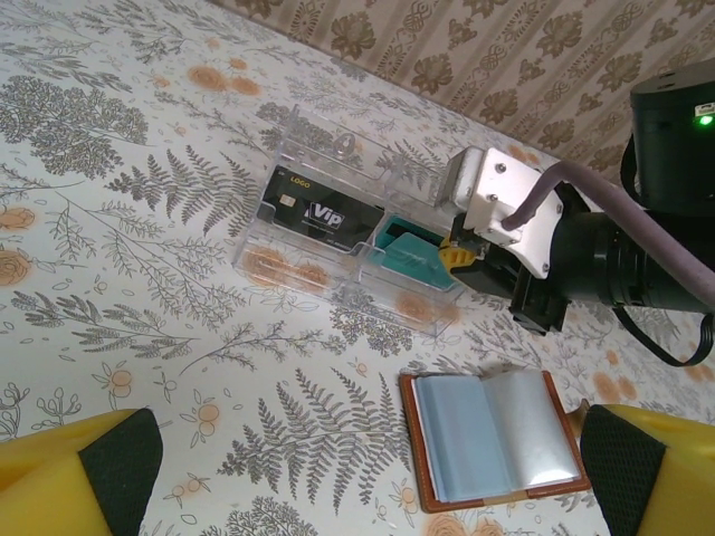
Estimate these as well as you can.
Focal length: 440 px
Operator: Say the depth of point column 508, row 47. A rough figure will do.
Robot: 66 centimetres or so.
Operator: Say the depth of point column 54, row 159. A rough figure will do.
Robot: 33 centimetres or so.
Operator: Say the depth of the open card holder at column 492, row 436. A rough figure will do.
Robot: 36 centimetres or so.
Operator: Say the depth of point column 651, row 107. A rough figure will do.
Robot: 20 centimetres or so.
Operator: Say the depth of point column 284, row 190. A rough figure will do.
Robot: 34 centimetres or so.
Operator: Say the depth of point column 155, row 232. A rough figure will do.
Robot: 34 centimetres or so.
